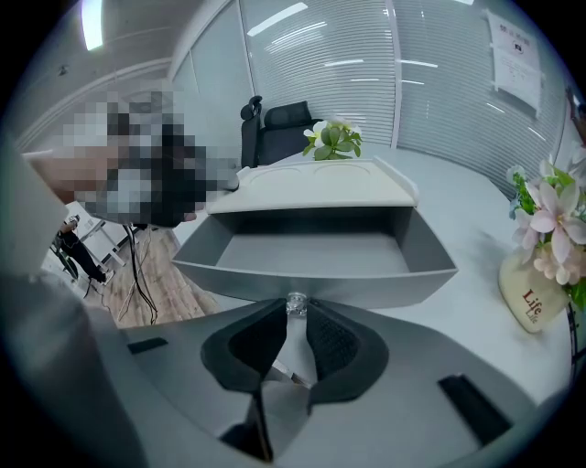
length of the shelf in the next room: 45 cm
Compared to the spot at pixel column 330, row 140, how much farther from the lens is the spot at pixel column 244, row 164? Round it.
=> 36 inches behind.
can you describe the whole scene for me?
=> a gripper with black fingers is at the front of a small open container on a white table in what looks like an office. there are flowers behind it and more in a vase on the right, with a black office chair and glass partitions with blinds in the background. part of the left side is pixelated, and some wood-look flooring and cables show below it.
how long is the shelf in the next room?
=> 45 cm long
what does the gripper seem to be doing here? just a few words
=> opening or closing a drawer
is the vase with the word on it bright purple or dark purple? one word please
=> cream
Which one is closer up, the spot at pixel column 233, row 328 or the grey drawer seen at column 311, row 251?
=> The spot at pixel column 233, row 328, it seems.
